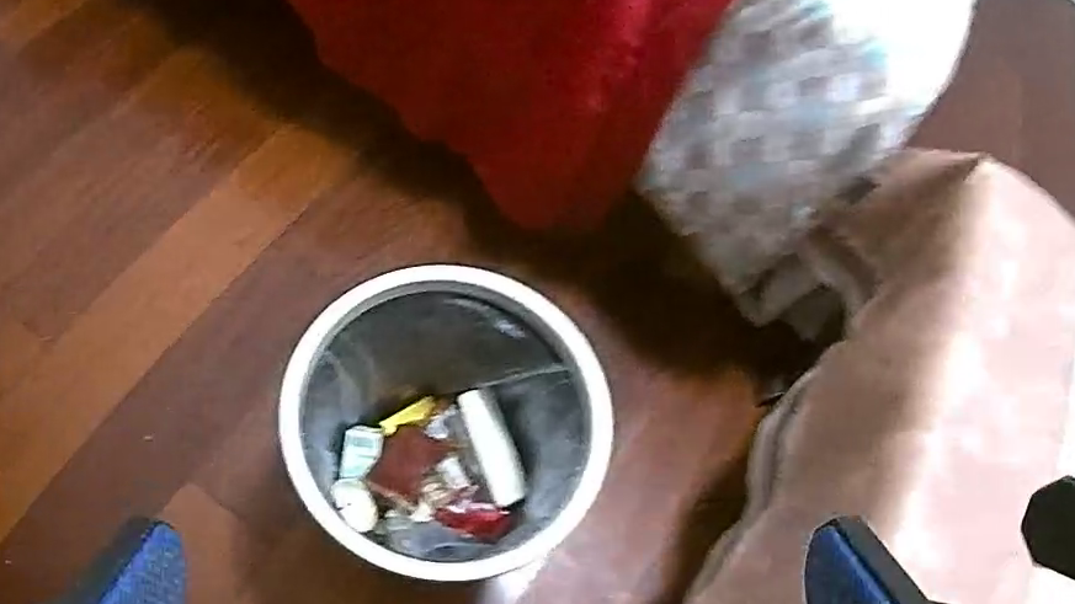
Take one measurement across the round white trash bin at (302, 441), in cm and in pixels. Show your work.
Physical size ≈ 25.3 cm
Opposite edges: (277, 423), (613, 423)
Size in the image = 613 − 277 = 336 px
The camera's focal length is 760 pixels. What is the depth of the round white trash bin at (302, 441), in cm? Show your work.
Depth = focal length × physical size / size in the image = 760 × 25.3 / 336 = 57.2 cm
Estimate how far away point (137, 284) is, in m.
0.853
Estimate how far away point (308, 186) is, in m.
0.965
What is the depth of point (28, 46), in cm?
101.1
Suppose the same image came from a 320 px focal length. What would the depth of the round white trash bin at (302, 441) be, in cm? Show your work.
Depth = focal length × physical size / size in the image = 320 × 25.3 / 336 = 24.1 cm
